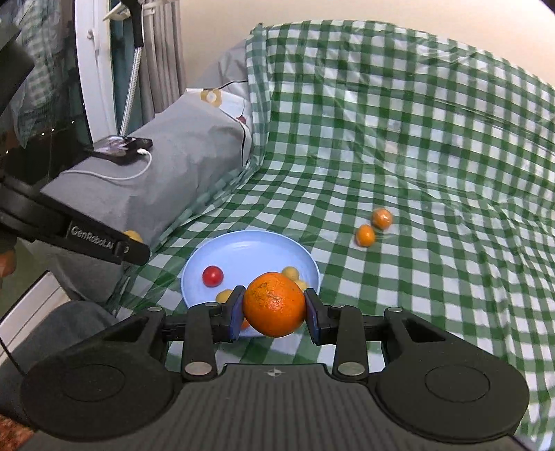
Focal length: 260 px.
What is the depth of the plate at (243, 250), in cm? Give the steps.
Real span ≈ 19.6 cm
Edge pixels: (182, 272), (312, 258)
Span in pixels = √((312 − 182)² + (272 − 258)²) = 131 px
Depth = focal length × real span ÷ span in pixels = 260 × 19.6 ÷ 131 = 38.9 cm
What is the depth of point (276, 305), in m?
0.120
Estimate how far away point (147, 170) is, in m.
0.381
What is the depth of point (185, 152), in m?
0.458
